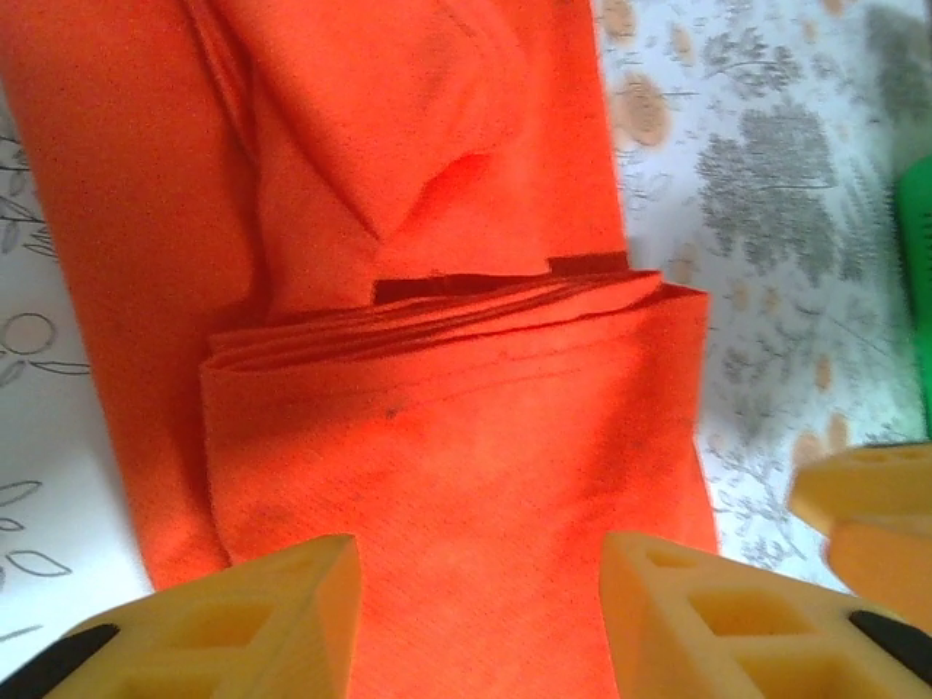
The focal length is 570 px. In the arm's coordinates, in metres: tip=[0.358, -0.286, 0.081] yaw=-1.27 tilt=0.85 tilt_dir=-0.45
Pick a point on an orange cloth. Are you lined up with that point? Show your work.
Orange cloth: pixel (251, 166)
Going straight down, the gripper lands at: (364, 524)
Gap right in the picture: about -0.025 m
Gap up in the picture: about 0.083 m
Picture right, in the arm's axes = (cos(yaw), sin(yaw)) = (cos(-1.27), sin(-1.27)) = (0.296, -0.955)
Picture up, in the arm's axes = (-sin(yaw), cos(yaw)) = (0.955, 0.296)
Move = gap right * picture right + gap up * picture up = -0.025 * (0.296, -0.955) + 0.083 * (0.955, 0.296) = (0.072, 0.048) m
New position = tip + move = (0.358, -0.286) + (0.072, 0.048) = (0.430, -0.238) m
Distance to move = sqrt(0.072^2 + 0.048^2) = 0.087 m
Lined up (within 0.02 m)? 0.087 >= 0.02, so no
